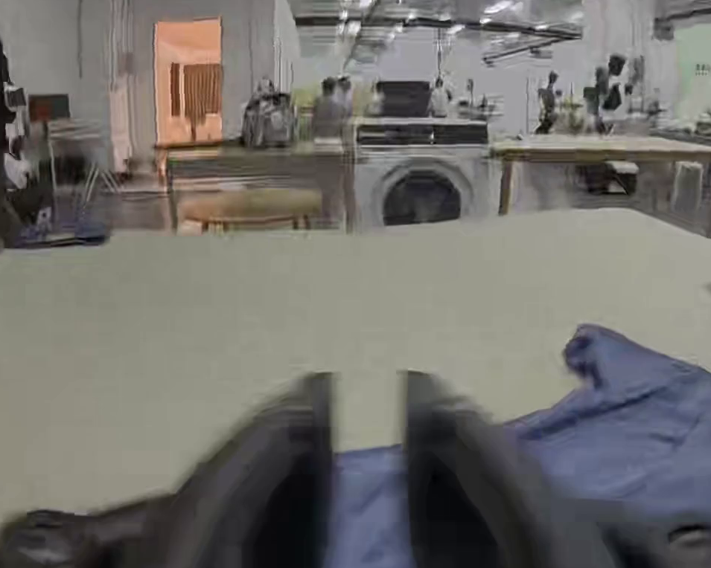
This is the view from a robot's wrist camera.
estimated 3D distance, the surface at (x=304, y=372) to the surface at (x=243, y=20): 6.54 metres
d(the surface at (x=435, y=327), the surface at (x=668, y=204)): 4.35 metres
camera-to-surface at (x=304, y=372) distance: 0.59 metres
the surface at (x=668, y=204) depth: 3.61 metres
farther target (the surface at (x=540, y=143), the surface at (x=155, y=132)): the surface at (x=155, y=132)
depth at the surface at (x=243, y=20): 5.43 metres
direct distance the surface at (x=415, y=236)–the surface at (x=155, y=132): 6.29 metres
